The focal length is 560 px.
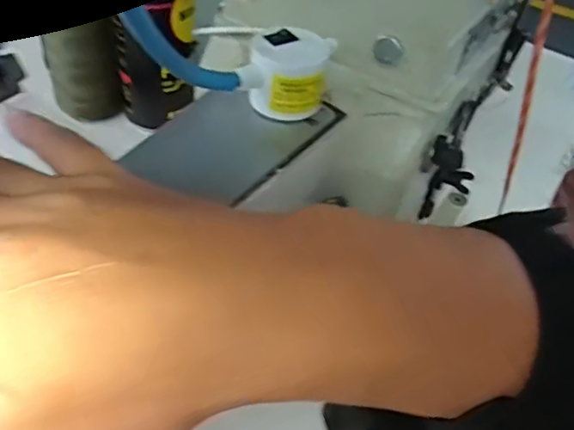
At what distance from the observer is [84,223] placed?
160 millimetres

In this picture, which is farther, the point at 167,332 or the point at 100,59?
the point at 100,59

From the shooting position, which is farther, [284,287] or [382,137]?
[382,137]

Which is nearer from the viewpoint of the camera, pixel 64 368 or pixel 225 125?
pixel 64 368

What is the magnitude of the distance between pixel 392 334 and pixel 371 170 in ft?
0.543

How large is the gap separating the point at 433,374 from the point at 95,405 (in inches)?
3.40

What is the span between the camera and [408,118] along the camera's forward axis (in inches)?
11.13

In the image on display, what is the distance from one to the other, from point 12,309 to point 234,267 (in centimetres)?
5.8

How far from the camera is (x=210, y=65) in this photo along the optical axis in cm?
33.8

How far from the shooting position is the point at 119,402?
0.141 metres

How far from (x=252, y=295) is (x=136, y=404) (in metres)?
0.040

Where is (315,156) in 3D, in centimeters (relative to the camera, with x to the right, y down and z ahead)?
(1.4, -2.8, 26.7)

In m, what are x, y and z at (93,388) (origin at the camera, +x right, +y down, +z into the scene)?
(-0.048, 0.043, 0.138)

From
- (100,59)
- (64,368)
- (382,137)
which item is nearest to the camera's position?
(64,368)

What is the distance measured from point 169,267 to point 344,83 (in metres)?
0.180

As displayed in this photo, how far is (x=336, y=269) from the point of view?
14.9 centimetres

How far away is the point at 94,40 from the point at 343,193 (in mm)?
273

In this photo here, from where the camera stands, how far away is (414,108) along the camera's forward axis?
281 mm

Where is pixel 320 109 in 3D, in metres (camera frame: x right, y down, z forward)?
(0.017, -0.052, 0.275)

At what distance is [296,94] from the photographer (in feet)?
0.846

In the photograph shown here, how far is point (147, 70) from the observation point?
457mm

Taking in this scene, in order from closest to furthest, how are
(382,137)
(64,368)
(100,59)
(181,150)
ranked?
(64,368), (181,150), (382,137), (100,59)

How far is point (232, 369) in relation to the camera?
143 mm
